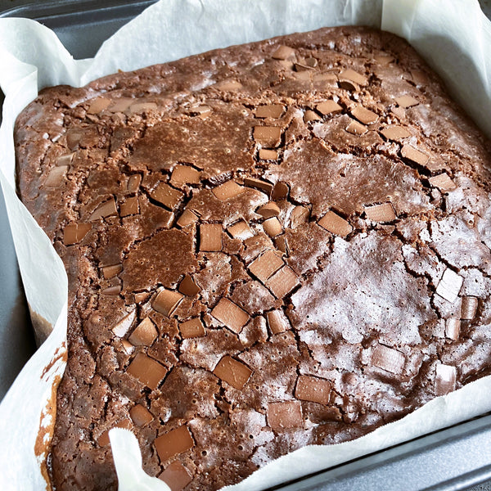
(1) Now find how far the chocolate chunk at pixel (232,371) is from point (236,141). (Unit: millimeters) Return JSON.
Solution: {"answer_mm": 134}
(2) the depth at the chocolate chunk at pixel (232,371) (millimeters)? Return JSON.
Solution: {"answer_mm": 395}
(3) Check whether the distance from the camera to point (105,161) exceeds 700 millimetres. Return JSON.
Solution: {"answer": false}
(4) Could you estimate how far point (236,141) is from the camera (millimeters)? Return JSON.
Solution: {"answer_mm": 463}
(5) Find the distance between point (367,115) and the camera. (Unit: millimeters) Return JSON.
Solution: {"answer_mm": 474}
(6) What's the range from the camera to point (26,179) (millimeters)? Return JSON.
Solution: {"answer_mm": 467}
(7) For the log: distance between point (26,179) and point (367,115) (millimeters)? Return JSON.
Solution: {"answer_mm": 191}
